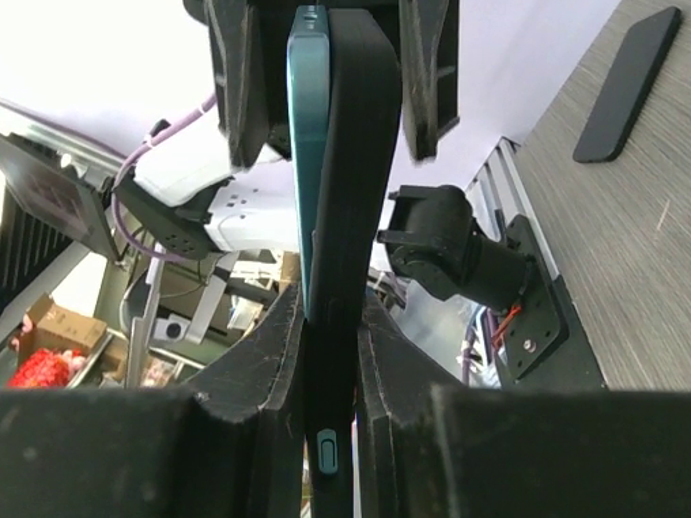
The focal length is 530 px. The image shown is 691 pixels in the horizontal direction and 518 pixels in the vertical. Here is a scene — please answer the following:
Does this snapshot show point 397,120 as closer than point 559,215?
Yes

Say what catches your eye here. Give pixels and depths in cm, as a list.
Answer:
- phone case (354, 158): 9.4 cm

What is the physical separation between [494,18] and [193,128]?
1.381 feet

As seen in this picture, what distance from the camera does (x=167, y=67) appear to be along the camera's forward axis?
2.409ft

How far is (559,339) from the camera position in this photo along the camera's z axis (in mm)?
433

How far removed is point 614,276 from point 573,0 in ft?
1.330

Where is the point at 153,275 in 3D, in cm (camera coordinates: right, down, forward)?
(-25.1, 2.1, 69.4)

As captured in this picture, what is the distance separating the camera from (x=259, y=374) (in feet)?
0.279

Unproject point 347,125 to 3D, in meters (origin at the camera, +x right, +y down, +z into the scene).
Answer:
(0.000, -0.023, 0.092)

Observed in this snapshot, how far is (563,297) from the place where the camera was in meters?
0.459

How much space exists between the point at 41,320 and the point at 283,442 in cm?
450.7

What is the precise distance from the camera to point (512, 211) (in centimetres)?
63.5

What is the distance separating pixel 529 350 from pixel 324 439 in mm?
377

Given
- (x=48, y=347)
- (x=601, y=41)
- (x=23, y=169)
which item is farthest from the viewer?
(x=48, y=347)

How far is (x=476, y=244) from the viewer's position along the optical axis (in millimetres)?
496

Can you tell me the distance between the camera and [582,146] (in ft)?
1.694

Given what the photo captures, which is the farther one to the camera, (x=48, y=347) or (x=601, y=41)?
(x=48, y=347)

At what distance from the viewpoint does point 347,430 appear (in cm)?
12.4
